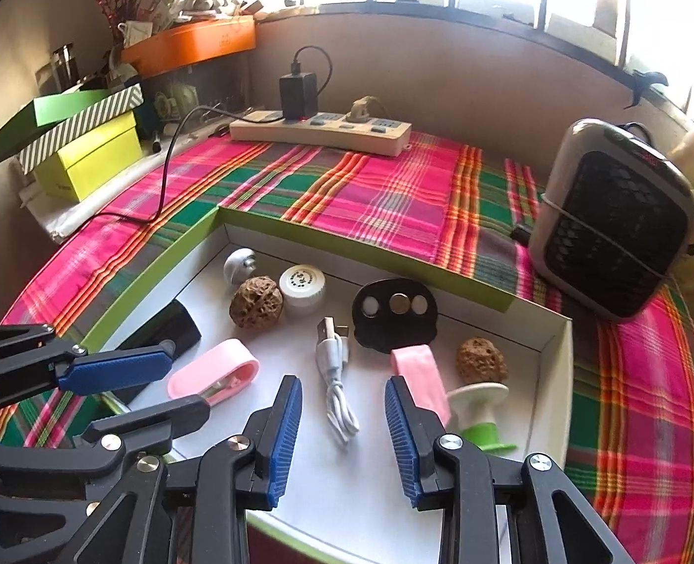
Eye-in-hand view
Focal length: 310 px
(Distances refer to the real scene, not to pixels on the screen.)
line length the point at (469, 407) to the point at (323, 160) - 12.0 in
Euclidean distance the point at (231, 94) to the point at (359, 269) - 21.6 in
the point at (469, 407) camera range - 4.6 in
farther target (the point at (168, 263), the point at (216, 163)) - the point at (216, 163)
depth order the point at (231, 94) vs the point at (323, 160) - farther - the point at (231, 94)
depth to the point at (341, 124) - 14.3 in
